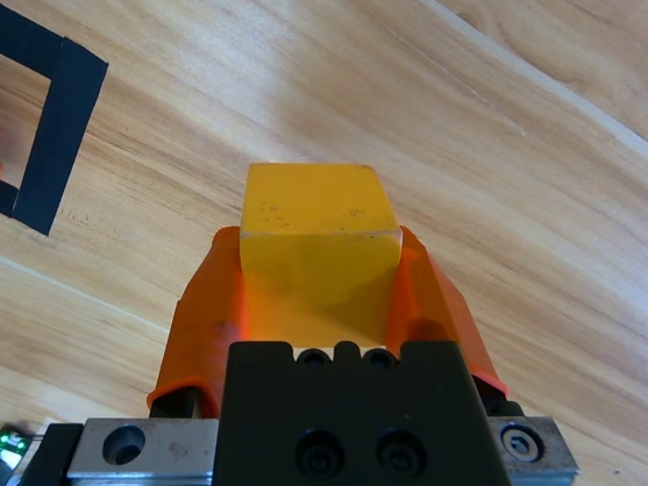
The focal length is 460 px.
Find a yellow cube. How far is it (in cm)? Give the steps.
Position in the image: (320, 227)
Edges: (241, 255), (399, 255)
Size in pixels = 399 - 241 = 158 px
Actual size ≈ 4.1 cm
Distance from the camera = focal length * actual size / size in pixels = 460 * 4.1 / 158 = 11.9 cm
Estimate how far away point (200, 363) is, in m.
0.093
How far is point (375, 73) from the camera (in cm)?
18.6
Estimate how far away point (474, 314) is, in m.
0.249
